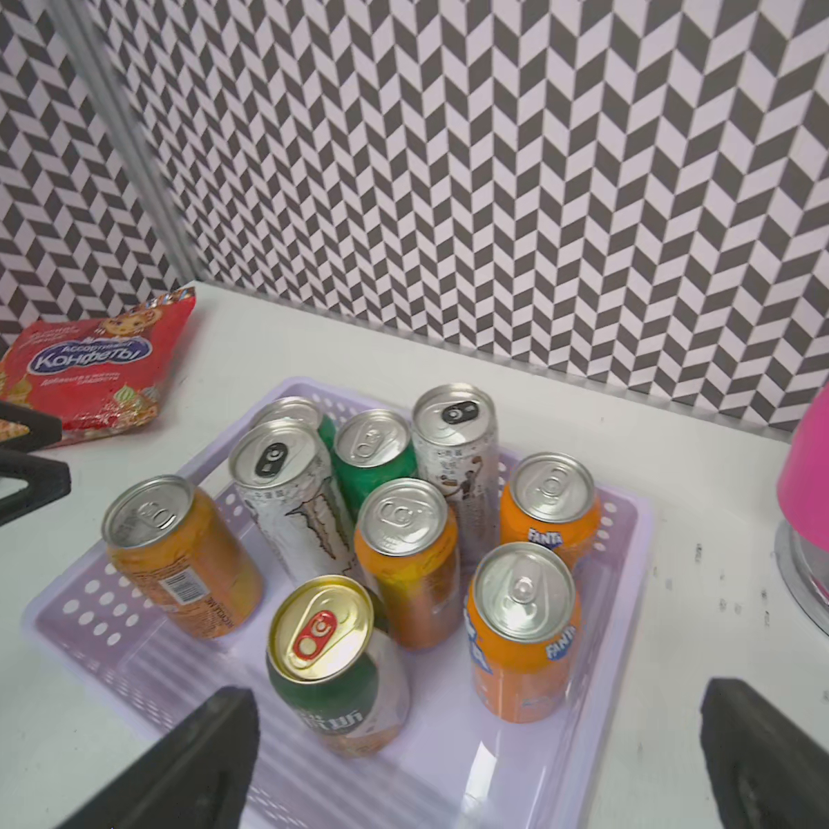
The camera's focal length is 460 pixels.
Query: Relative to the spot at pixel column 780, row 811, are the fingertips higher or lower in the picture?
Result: higher
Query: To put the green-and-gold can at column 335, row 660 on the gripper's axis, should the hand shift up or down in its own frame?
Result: down
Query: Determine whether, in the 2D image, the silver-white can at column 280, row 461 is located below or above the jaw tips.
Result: above
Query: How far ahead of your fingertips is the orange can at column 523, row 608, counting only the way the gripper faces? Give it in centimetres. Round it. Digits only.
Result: 12
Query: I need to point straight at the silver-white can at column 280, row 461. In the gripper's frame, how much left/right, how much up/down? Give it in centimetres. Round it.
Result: 11 to the left and 5 down
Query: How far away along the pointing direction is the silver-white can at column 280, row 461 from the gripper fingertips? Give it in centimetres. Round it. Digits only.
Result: 18
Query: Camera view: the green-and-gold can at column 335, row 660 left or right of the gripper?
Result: left
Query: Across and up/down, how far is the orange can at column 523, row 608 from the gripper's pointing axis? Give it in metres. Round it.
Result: 0.04 to the right and 0.10 down
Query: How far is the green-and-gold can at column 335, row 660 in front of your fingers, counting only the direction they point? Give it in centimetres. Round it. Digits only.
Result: 10
